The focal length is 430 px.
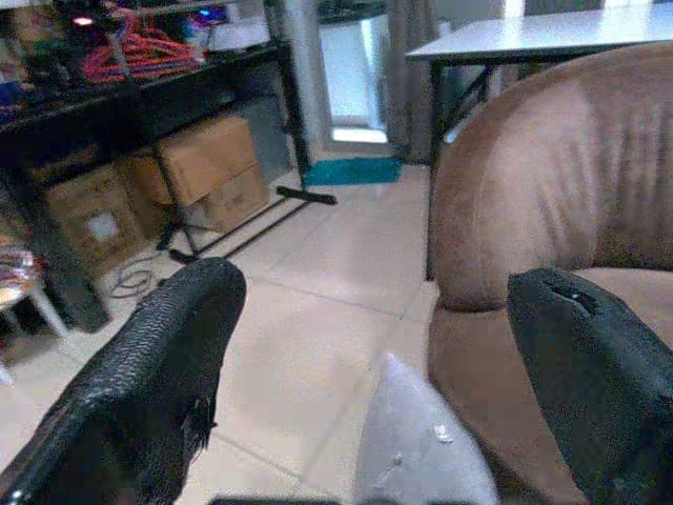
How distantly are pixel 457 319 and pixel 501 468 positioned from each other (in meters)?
0.248

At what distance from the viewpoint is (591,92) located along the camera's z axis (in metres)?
0.748

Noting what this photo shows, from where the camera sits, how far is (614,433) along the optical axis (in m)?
0.067

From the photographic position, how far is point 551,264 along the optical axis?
2.581ft

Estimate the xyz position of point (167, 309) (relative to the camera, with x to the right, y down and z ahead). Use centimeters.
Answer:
(-2.9, 0.9, 7.0)

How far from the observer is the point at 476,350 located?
67.0cm

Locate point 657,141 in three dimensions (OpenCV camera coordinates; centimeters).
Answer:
(53.3, -19.0, 72.2)

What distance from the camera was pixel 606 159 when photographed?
2.442 feet

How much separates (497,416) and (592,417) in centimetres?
57.2

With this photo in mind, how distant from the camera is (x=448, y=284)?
72.4 centimetres

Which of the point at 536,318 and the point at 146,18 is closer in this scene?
the point at 536,318

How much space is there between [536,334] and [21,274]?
1479 millimetres

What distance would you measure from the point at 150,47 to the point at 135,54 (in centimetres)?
5.2

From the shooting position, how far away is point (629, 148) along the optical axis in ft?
2.410

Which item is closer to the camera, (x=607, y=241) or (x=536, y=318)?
(x=536, y=318)

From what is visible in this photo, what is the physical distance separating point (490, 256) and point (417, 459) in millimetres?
330

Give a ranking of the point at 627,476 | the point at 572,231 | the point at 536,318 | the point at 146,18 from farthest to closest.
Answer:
the point at 146,18
the point at 572,231
the point at 536,318
the point at 627,476

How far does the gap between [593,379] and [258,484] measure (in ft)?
3.265

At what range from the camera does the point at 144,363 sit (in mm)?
62

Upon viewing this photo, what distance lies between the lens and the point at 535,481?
524 millimetres

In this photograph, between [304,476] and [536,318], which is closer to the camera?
[536,318]

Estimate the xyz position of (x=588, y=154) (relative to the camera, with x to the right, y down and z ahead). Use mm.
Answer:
(429, -174, 746)

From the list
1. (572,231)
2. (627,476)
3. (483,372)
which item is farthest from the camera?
(572,231)
